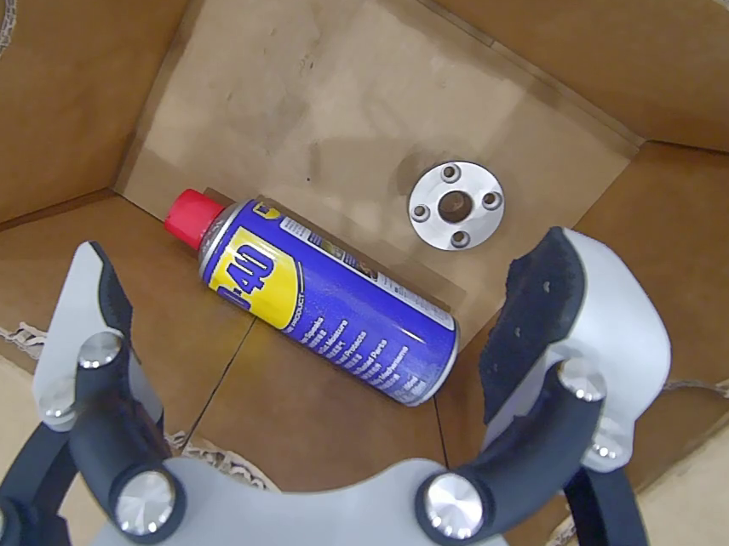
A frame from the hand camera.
Width of the blue spray can please. -> about 2.4 inches
Tell me the actual length of the blue spray can. -> about 7.6 inches
From the camera, how far is the blue spray can? -> about 9.2 inches
Based on this photo, what's the distance between the round metal flange at [456, 207] and the blue spray can at [315, 310]? -> about 4.2 inches
